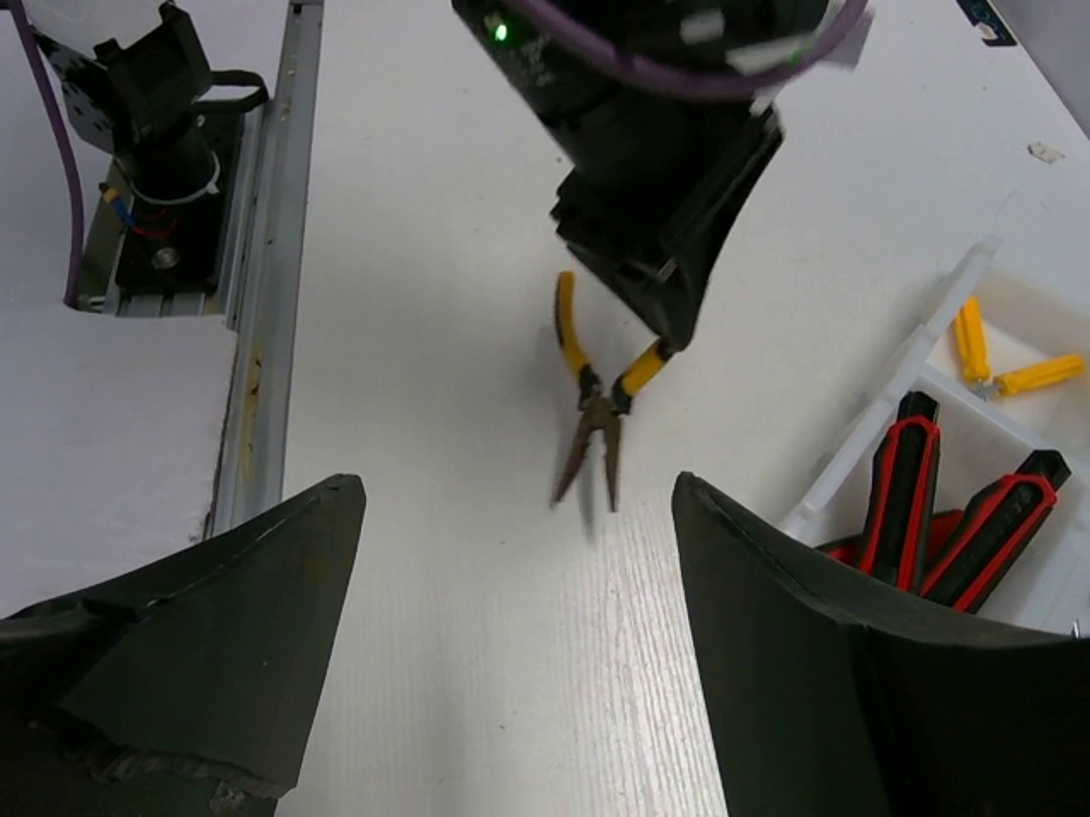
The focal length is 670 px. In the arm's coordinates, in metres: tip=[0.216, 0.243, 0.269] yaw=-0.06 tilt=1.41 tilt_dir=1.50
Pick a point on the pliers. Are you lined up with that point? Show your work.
Pliers: pixel (603, 409)
Spot straight below the gripper: (504, 677)
Offset right in the picture ~ 0.057 m
Offset up in the picture ~ 0.159 m
Picture right, in the arm's axes = (cos(yaw), sin(yaw)) = (cos(-0.06), sin(-0.06)) = (0.998, -0.060)
Picture up, in the arm's axes = (-sin(yaw), cos(yaw)) = (0.060, 0.998)
Move = offset right * picture right + offset up * picture up = 0.057 * (0.998, -0.060) + 0.159 * (0.060, 0.998) = (0.066, 0.155) m
Target = tip + move = (0.216, 0.243) + (0.066, 0.155) = (0.282, 0.398) m
Distance to move = sqrt(0.066**2 + 0.155**2) = 0.168 m
Lined up (within 0.02 m)? 0.168 >= 0.02, so no
